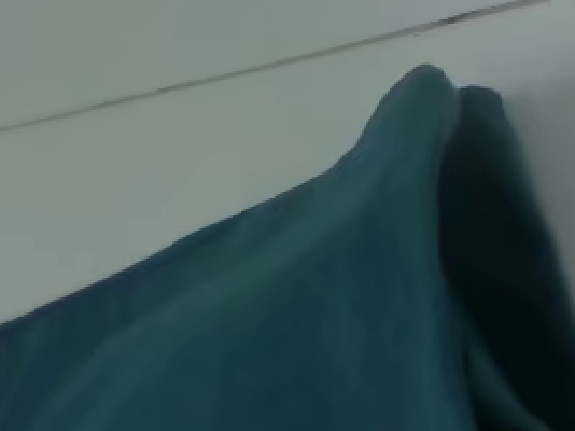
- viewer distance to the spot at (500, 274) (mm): 350
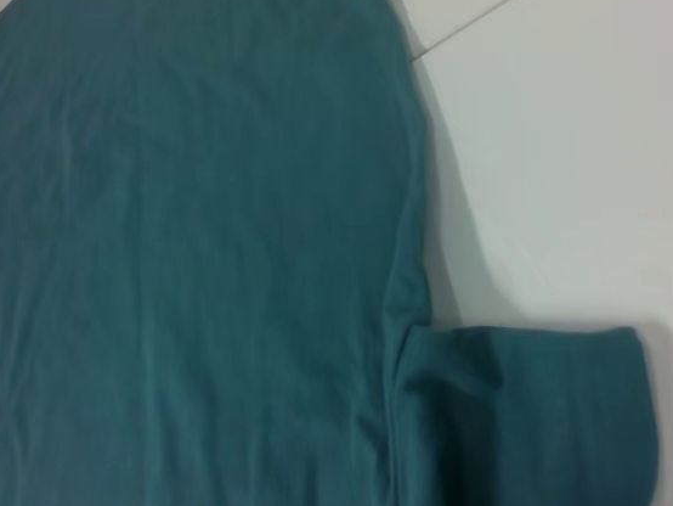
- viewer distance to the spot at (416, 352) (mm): 247
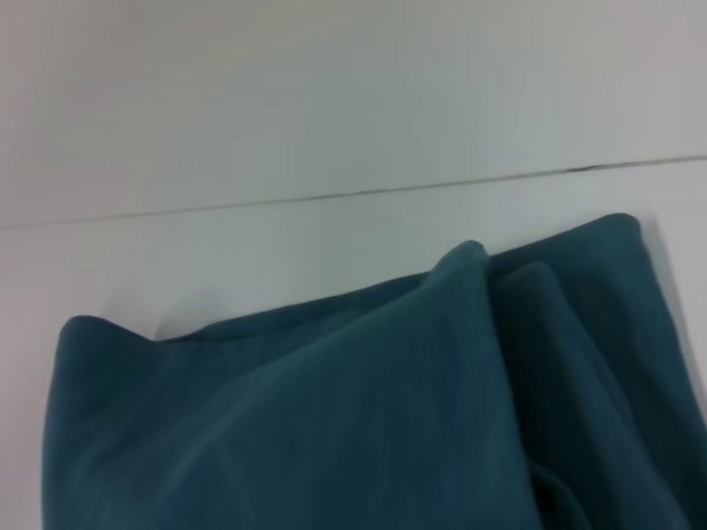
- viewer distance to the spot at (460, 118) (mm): 348
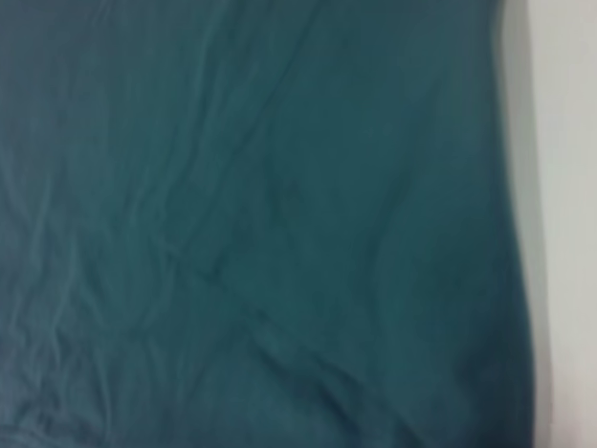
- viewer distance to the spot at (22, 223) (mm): 334
